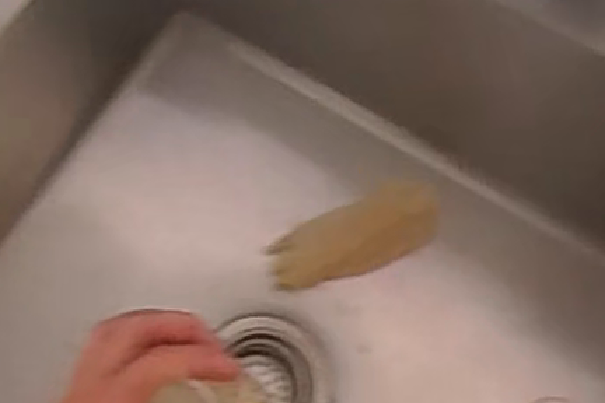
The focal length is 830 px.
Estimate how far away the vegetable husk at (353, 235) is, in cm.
71.0
